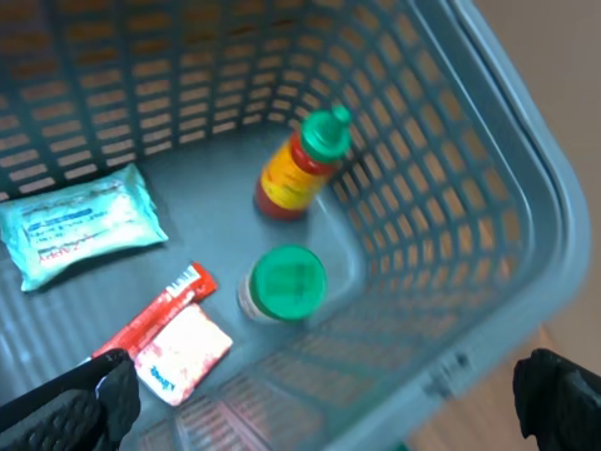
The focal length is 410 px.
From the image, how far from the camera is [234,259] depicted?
1.412ft

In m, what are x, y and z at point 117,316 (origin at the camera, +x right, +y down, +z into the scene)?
(-0.167, 0.083, 0.384)

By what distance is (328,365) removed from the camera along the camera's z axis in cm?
28.2

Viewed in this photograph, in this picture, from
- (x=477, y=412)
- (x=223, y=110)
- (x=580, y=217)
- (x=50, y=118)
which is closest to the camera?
(x=580, y=217)

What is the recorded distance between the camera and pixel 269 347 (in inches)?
16.11

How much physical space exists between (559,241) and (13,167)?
1.338ft

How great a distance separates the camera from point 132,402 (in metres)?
0.098

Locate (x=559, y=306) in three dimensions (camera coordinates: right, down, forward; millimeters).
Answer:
(150, 47, 223)

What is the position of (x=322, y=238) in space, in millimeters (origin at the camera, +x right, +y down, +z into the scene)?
(26, 15, 465)

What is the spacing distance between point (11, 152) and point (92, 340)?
0.552 feet

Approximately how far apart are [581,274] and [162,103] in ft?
1.124

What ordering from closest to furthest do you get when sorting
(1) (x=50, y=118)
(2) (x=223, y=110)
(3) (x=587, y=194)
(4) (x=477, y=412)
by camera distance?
1. (1) (x=50, y=118)
2. (2) (x=223, y=110)
3. (3) (x=587, y=194)
4. (4) (x=477, y=412)

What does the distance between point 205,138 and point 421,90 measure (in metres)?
0.232

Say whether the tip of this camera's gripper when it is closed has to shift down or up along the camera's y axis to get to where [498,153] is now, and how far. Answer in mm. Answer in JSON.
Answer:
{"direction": "up", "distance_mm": 87}

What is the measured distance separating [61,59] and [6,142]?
0.087 meters

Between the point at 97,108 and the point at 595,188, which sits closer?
the point at 97,108

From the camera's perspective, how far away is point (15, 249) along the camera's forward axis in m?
0.352

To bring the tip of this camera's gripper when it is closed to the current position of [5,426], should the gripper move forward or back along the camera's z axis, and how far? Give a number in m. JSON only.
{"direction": "back", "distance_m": 0.031}

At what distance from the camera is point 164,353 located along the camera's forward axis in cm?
36.2

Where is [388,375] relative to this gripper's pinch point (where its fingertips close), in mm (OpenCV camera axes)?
(41, 47, 121)

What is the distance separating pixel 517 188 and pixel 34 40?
324mm

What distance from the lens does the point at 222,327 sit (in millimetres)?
407

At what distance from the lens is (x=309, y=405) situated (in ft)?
0.759

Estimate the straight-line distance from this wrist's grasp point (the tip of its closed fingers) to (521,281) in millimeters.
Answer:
201

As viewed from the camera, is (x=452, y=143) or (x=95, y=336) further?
(x=95, y=336)

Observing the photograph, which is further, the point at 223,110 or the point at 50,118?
the point at 223,110

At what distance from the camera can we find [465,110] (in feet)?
0.978
